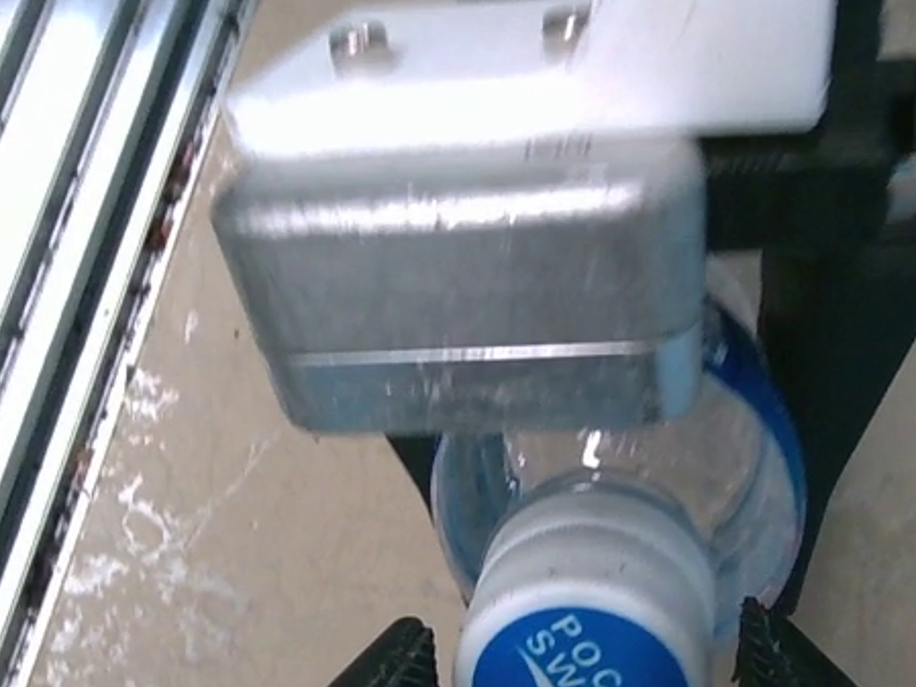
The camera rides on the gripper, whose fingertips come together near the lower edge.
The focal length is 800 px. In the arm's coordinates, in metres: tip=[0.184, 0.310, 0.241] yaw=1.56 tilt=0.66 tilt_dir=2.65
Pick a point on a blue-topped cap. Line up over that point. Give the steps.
Blue-topped cap: pixel (586, 669)
Spot straight below the gripper: (588, 654)
Error right in the image ≈ -0.003 m
Error up in the image ≈ 0.001 m
Image right, in the arm's axes = (cos(yaw), sin(yaw)) = (cos(1.56), sin(1.56)) = (0.011, 1.000)
Image up, in the arm's axes = (-sin(yaw), cos(yaw)) = (-1.000, 0.011)
Move = error right · image right + error up · image up = -0.003 · (0.011, 1.000) + 0.001 · (-1.000, 0.011) = (-0.001, -0.003) m
Goal = tip + move = (0.184, 0.310) + (-0.001, -0.003) = (0.183, 0.307) m
Distance to move = √((-0.001)² + (-0.003)²) = 0.003 m
Lined up before the move (within 0.02 m)? 0.003 < 0.02, so yes
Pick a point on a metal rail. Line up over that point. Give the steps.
Metal rail: pixel (45, 204)
Spot straight below the gripper: (588, 654)
Error right in the image ≈ -0.127 m
Error up in the image ≈ 0.119 m
Image right, in the arm's axes = (cos(yaw), sin(yaw)) = (cos(1.56), sin(1.56)) = (0.011, 1.000)
Image up, in the arm's axes = (-sin(yaw), cos(yaw)) = (-1.000, 0.011)
Move = error right · image right + error up · image up = -0.127 · (0.011, 1.000) + 0.119 · (-1.000, 0.011) = (-0.120, -0.126) m
Goal = tip + move = (0.184, 0.310) + (-0.120, -0.126) = (0.064, 0.184) m
Distance to move = √((-0.120)² + (-0.126)²) = 0.174 m
Lined up before the move (within 0.02 m)? 0.174 ≥ 0.02, so no
